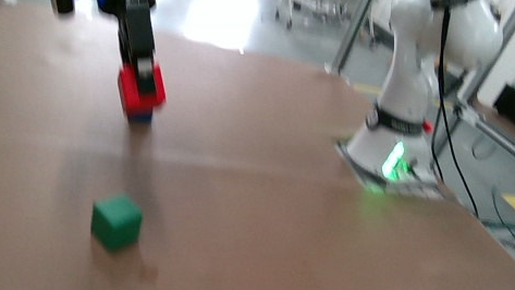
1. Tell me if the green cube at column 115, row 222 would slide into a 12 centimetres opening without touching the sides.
Yes
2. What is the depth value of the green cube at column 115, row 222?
0.563 metres
